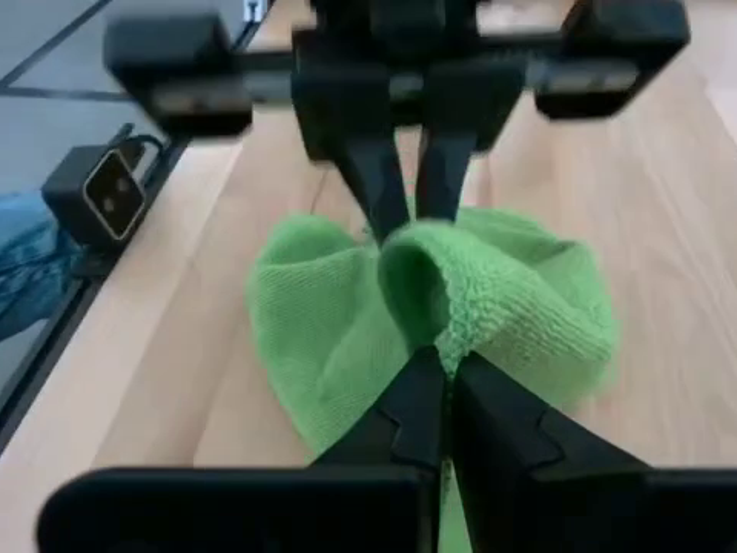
What depth would a depth sensor at the camera report for pixel 639,443?
Around 22.6 centimeters
I need to know which is nearer the camera, pixel 481,349 or pixel 263,430.
Pixel 481,349
For this image, determine the depth of pixel 132,245.
Around 32.4 centimeters
